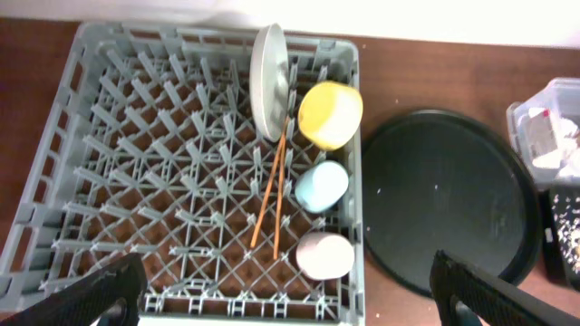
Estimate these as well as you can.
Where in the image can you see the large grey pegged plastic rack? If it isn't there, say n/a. (x=119, y=163)
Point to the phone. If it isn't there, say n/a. n/a
